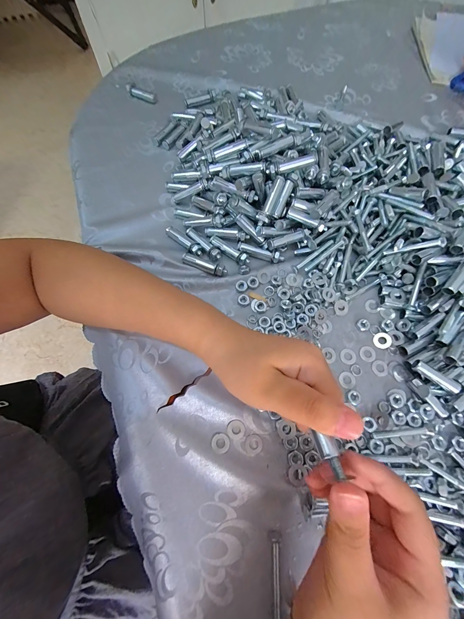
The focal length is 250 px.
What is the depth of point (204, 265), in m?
0.284
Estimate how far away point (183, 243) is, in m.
0.296
